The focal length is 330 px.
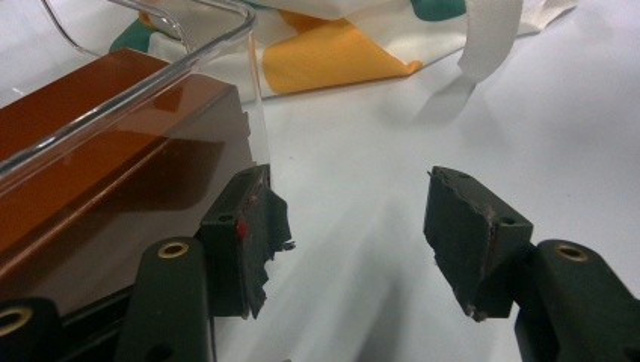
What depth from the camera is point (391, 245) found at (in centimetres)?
13.2

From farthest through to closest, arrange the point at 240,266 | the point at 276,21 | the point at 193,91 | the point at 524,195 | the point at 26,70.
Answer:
the point at 26,70 > the point at 276,21 > the point at 524,195 > the point at 193,91 > the point at 240,266

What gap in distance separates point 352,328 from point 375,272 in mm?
22

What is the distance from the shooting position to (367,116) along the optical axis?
181mm

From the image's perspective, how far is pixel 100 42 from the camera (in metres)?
0.229

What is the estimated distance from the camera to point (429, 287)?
0.398ft

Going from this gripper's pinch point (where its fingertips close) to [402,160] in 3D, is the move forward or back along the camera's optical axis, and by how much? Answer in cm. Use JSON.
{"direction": "forward", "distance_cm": 5.0}

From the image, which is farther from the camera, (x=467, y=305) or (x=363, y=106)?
(x=363, y=106)

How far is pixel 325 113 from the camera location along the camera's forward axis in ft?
0.597

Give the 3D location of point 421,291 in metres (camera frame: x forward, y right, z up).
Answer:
(0.120, 0.037, -0.041)

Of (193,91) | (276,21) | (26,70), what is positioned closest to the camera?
(193,91)

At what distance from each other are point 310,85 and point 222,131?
9.9 cm

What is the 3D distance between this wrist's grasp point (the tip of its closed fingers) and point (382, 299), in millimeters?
43

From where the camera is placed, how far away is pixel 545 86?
0.671 ft

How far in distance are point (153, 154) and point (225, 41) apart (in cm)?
3.3

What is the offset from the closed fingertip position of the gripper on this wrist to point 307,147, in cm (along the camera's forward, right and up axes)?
(5.4, -1.6, 1.9)

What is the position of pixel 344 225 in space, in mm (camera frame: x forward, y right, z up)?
(137, 10, -18)

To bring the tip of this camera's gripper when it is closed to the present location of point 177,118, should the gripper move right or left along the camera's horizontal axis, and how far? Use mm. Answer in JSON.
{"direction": "left", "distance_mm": 47}

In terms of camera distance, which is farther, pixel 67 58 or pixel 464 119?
pixel 67 58

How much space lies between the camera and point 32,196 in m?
0.068

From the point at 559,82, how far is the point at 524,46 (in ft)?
0.146

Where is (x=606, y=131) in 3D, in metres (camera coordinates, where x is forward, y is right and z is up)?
(0.179, 0.157, 0.027)

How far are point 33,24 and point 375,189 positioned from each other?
0.936 feet

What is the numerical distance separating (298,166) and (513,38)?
0.119 metres

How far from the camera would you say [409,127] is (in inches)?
6.96

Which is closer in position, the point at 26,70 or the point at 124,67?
the point at 124,67

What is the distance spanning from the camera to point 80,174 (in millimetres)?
73
